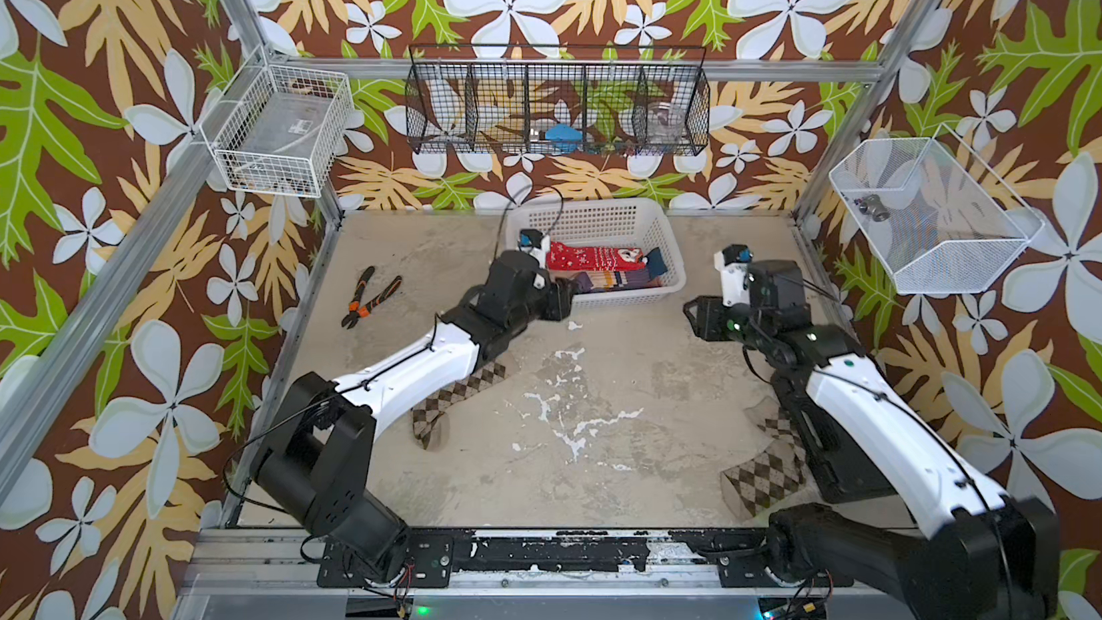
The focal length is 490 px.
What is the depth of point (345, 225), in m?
1.206
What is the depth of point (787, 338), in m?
0.582
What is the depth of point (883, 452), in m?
0.479
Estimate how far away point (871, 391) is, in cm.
51.1
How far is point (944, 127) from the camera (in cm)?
81.5
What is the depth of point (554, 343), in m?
1.000
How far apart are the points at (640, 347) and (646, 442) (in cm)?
19.4
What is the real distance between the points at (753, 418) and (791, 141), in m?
0.621
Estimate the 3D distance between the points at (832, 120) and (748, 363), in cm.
66.7
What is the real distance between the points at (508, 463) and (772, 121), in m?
0.888
